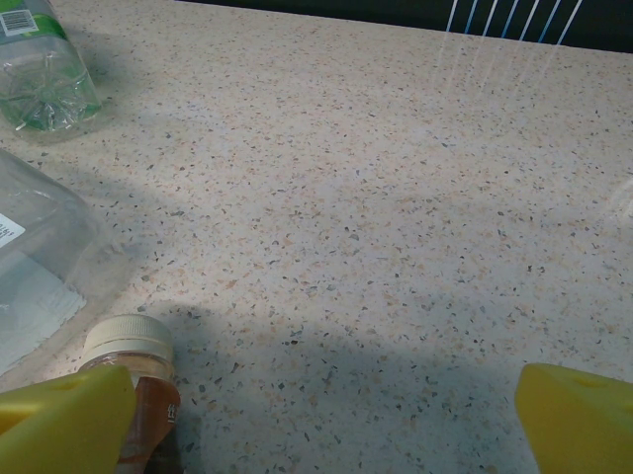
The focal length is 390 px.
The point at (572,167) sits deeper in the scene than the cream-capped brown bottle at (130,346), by 111 millimeters.
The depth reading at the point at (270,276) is 196 millimeters.
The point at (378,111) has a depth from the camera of 289 millimeters.
